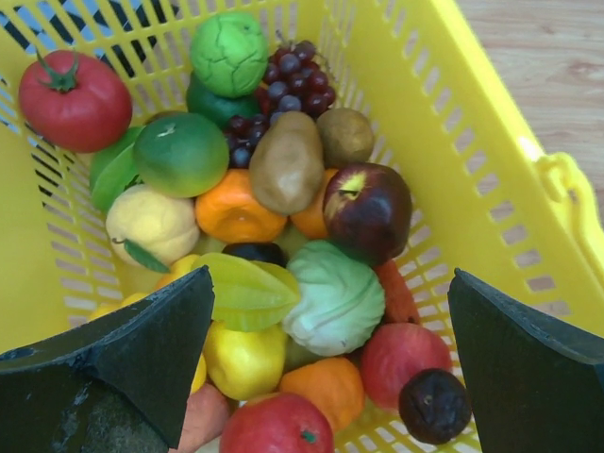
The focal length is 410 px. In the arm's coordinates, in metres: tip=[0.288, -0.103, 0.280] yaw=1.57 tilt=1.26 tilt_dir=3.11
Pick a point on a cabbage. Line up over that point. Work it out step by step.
Cabbage: at (331, 321)
Where the gripper would land: (312, 335)
Error right in the image ≈ 0.015 m
Error up in the image ≈ 0.010 m
Image right, in the arm's axes = (cos(yaw), sin(yaw)) = (cos(1.57), sin(1.57)) = (0.001, 1.000)
Image up, in the arm's axes = (-sin(yaw), cos(yaw)) = (-1.000, 0.001)
Move = error right · image right + error up · image up = 0.015 · (0.001, 1.000) + 0.010 · (-1.000, 0.001) = (-0.010, 0.015) m
Goal = tip + move = (0.288, -0.103) + (-0.010, 0.015) = (0.278, -0.088) m
Length of the move = √((-0.010)² + 0.015²) = 0.018 m
Lined up to begin with (within 0.02 m)? 0.018 < 0.02, so yes
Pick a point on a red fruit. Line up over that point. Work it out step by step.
Red fruit: at (406, 349)
Where the gripper would land: (312, 335)
Error right in the image ≈ 0.076 m
Error up in the image ≈ -0.010 m
Image right, in the arm's axes = (cos(yaw), sin(yaw)) = (cos(1.57), sin(1.57)) = (0.001, 1.000)
Image up, in the arm's axes = (-sin(yaw), cos(yaw)) = (-1.000, 0.001)
Move = error right · image right + error up · image up = 0.076 · (0.001, 1.000) + (-0.010) · (-1.000, 0.001) = (0.010, 0.076) m
Goal = tip + move = (0.288, -0.103) + (0.010, 0.076) = (0.298, -0.027) m
Length of the move = √(0.010² + 0.076²) = 0.077 m
Lined up to begin with (within 0.02 m)? 0.077 ≥ 0.02, so no
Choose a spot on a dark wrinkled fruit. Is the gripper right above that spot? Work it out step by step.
Dark wrinkled fruit: at (434, 408)
Where the gripper would land: (312, 335)
Error right in the image ≈ 0.082 m
Error up in the image ≈ -0.051 m
Image right, in the arm's axes = (cos(yaw), sin(yaw)) = (cos(1.57), sin(1.57)) = (0.001, 1.000)
Image up, in the arm's axes = (-sin(yaw), cos(yaw)) = (-1.000, 0.001)
Move = error right · image right + error up · image up = 0.082 · (0.001, 1.000) + (-0.051) · (-1.000, 0.001) = (0.051, 0.082) m
Goal = tip + move = (0.288, -0.103) + (0.051, 0.082) = (0.339, -0.021) m
Length of the move = √(0.051² + 0.082²) = 0.097 m
Lined up (within 0.02 m)? 0.097 ≥ 0.02, so no
